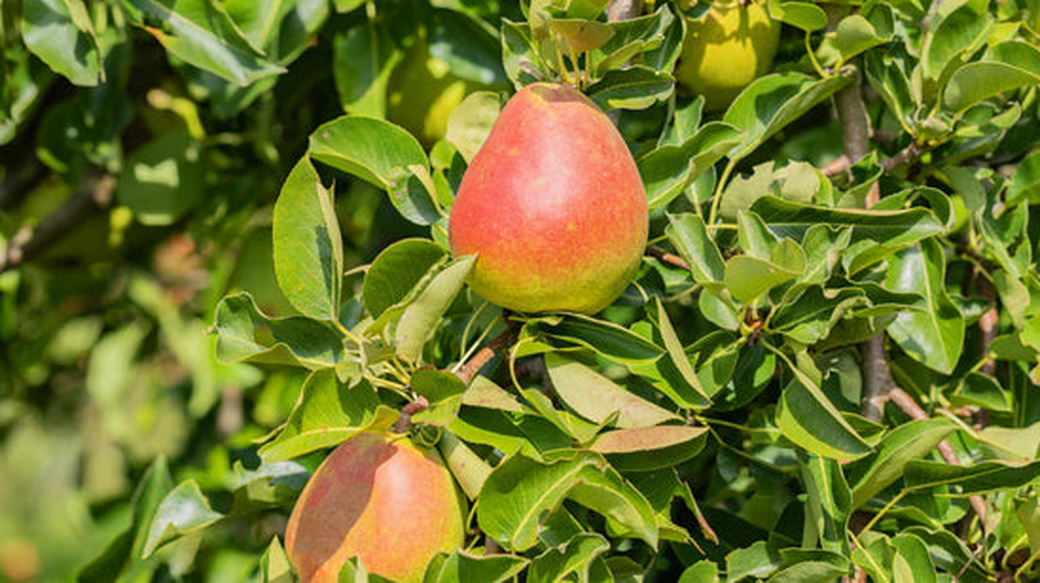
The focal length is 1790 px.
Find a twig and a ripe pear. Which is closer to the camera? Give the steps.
Twig: pixel (942, 447), depth ≈ 73.2 cm
Ripe pear: pixel (552, 207), depth ≈ 64.1 cm
Compare the depths: 64.1 < 73.2
Answer: ripe pear
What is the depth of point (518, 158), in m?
0.65
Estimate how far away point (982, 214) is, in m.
0.77
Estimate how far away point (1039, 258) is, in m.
0.79
